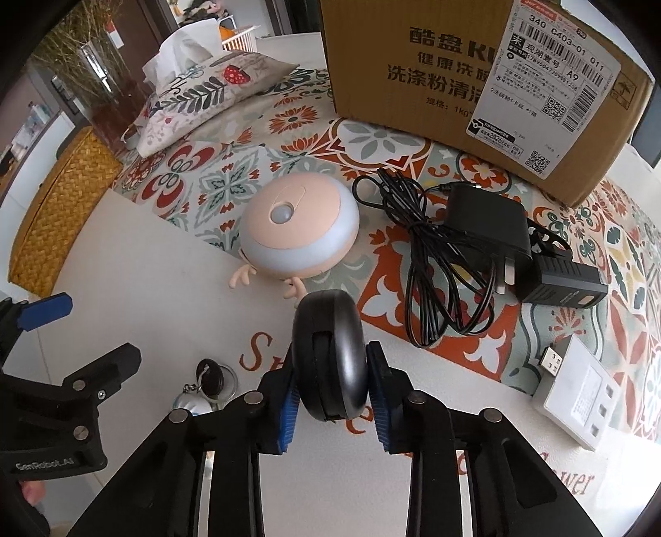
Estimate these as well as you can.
Q1. If this photo were placed immediately to the left of another photo, would the black adapter @ 492,220 be closer to the join than to this photo's outer edge?
A1. yes

Q2. If I drag the black adapter @ 492,220 straight toward the black mouse @ 329,358, which way does it move in the image, left or right?
A2. left

